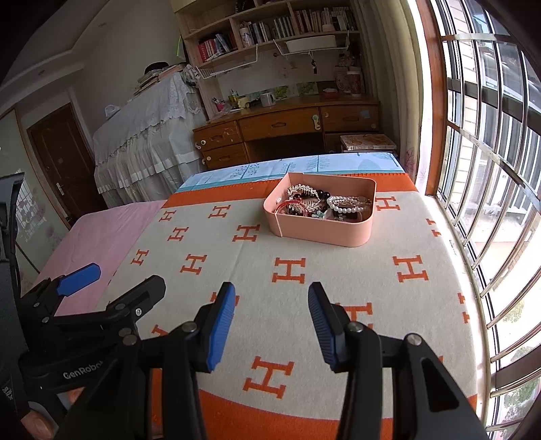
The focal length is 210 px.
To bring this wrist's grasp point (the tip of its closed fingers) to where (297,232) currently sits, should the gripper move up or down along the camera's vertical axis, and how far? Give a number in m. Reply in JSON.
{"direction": "up", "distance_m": 0.038}

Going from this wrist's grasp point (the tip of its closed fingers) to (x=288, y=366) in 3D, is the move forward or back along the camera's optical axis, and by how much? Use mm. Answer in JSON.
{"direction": "forward", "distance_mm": 61}

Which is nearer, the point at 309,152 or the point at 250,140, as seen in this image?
the point at 250,140

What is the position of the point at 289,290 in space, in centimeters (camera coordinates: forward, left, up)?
(26.5, -2.4, -7.5)

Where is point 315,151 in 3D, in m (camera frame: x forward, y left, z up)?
(1.386, -0.319, 0.588)

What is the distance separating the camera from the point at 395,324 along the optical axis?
0.620 feet

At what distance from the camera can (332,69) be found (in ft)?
3.687

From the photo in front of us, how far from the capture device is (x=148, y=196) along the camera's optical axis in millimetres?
1543

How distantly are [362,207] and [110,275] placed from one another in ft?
2.708

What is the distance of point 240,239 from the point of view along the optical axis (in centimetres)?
36.4

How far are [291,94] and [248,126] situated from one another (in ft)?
1.911

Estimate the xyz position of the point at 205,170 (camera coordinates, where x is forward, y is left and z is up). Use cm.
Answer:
(152.0, 51.6, 49.1)

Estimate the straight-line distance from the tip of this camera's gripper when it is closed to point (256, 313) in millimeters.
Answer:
140

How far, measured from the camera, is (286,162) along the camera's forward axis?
0.565m

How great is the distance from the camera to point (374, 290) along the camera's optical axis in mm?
230

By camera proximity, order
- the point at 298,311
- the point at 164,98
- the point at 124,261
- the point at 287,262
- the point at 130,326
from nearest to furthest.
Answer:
the point at 130,326 < the point at 298,311 < the point at 287,262 < the point at 124,261 < the point at 164,98

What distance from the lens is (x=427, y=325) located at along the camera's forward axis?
17.2 cm

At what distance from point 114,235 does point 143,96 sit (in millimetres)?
1250

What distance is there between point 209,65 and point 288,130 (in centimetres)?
87.5

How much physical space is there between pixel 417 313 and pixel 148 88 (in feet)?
6.539

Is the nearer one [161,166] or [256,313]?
[256,313]

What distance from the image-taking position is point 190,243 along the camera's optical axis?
0.392 metres

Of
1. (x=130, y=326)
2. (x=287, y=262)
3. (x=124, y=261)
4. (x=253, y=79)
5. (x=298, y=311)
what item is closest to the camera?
(x=130, y=326)

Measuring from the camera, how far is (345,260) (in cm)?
27.7

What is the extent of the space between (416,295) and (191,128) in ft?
5.212

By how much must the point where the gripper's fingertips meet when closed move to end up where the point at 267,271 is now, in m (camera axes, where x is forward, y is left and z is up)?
(0.168, 0.006, -0.020)

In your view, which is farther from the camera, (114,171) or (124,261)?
(114,171)
